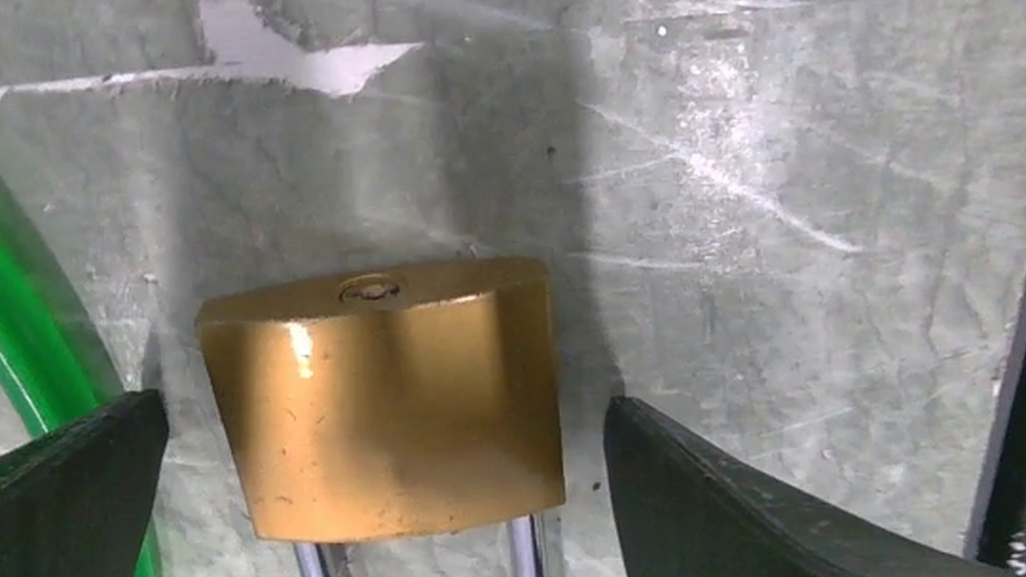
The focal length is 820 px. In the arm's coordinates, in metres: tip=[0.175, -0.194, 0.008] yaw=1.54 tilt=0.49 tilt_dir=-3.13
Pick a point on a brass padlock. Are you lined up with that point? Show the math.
Brass padlock: pixel (382, 371)
Spot straight below the gripper: (383, 410)
Gap right in the picture ≈ 0.001 m
Gap up in the picture ≈ 0.016 m
Picture right, in the arm's axes = (cos(yaw), sin(yaw)) = (cos(1.54), sin(1.54)) = (0.031, 1.000)
Picture up, in the arm's axes = (-sin(yaw), cos(yaw)) = (-1.000, 0.031)
Move = gap right × picture right + gap up × picture up = 0.001 × (0.031, 1.000) + 0.016 × (-1.000, 0.031) = (-0.016, 0.001) m
New position = tip + move = (0.175, -0.194) + (-0.016, 0.001) = (0.159, -0.193) m
Length of the move = √((-0.016)² + 0.001²) = 0.016 m
Lined up (within 0.02 m)? 0.016 < 0.02, so yes
